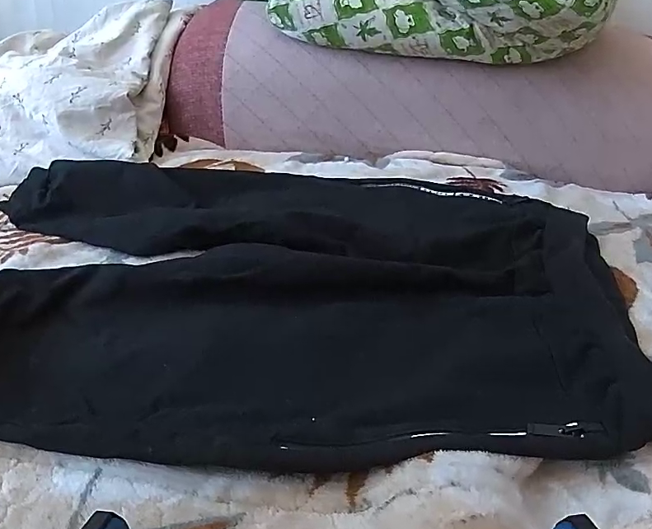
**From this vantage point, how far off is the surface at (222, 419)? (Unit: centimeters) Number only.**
22.4

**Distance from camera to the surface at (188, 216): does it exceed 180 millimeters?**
yes

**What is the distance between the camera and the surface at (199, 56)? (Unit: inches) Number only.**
23.9

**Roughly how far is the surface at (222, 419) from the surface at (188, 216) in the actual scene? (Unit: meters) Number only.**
0.191

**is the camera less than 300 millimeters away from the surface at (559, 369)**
yes

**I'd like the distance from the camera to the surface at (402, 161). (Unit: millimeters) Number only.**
571

